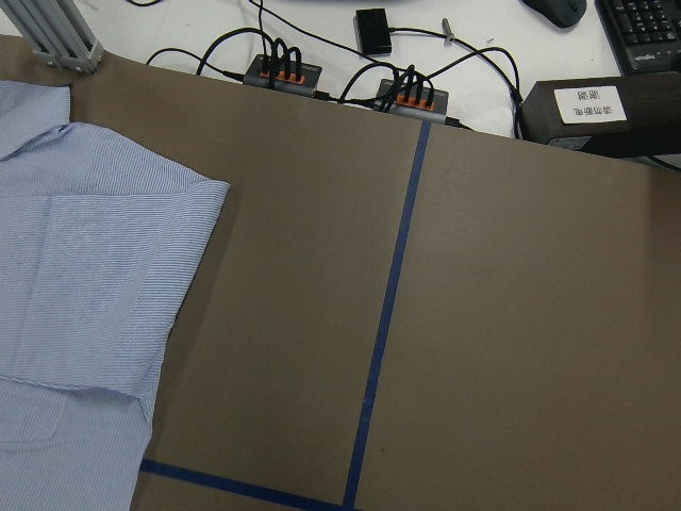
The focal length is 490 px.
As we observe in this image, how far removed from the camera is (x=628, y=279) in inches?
19.46

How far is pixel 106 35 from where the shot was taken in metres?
0.695

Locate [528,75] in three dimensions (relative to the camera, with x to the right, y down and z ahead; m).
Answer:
(0.263, -0.252, 0.693)

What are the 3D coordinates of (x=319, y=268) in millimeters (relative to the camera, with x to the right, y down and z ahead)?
(-22, 15, 490)

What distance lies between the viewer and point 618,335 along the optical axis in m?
0.476

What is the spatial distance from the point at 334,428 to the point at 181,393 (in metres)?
0.143

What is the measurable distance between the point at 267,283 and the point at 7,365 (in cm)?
24.6

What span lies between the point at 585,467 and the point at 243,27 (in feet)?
2.242

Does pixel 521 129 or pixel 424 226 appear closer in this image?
pixel 424 226

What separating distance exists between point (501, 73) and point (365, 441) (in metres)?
0.532

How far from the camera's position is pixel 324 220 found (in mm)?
506

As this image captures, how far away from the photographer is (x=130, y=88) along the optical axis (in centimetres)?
54.8

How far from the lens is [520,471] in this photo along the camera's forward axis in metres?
0.436

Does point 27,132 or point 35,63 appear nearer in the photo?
point 27,132

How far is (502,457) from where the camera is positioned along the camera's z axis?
439 mm

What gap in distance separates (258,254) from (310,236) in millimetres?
55

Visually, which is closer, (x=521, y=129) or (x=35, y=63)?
(x=35, y=63)

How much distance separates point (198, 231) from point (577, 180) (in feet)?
1.309

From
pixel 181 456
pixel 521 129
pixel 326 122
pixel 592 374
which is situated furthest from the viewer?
pixel 521 129

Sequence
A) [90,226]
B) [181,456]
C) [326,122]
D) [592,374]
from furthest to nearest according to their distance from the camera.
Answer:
[326,122] → [90,226] → [592,374] → [181,456]

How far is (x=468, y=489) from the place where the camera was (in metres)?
0.430

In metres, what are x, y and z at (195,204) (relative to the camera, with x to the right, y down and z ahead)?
(-0.146, -0.049, 0.491)

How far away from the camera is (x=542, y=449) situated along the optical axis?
1.450 ft
